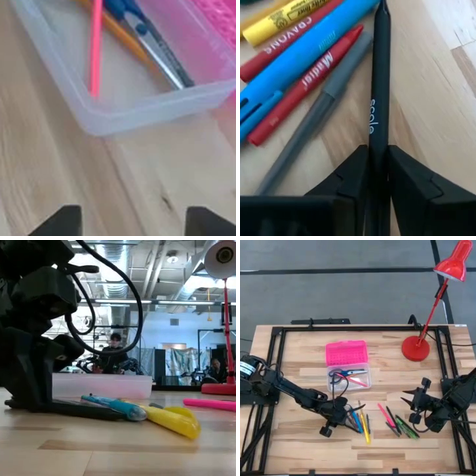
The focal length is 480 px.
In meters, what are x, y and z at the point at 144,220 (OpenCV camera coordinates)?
(0.016, 0.063, 0.293)

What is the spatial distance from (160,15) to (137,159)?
15.0 centimetres

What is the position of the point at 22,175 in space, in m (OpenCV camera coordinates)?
(-0.058, 0.035, 0.286)

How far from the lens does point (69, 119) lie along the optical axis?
32.9 cm

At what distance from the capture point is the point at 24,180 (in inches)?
11.19

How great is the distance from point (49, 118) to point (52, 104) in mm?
12

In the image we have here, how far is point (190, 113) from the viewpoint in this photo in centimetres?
37.1

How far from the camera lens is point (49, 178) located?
29.1cm

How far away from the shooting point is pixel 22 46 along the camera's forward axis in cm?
36.1

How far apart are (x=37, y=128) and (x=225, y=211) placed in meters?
0.134

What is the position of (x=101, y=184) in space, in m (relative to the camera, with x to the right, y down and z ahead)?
(-0.011, 0.042, 0.301)

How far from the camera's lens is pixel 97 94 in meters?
0.342

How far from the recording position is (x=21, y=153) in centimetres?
29.7

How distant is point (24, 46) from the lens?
1.188 ft

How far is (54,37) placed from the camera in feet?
1.066
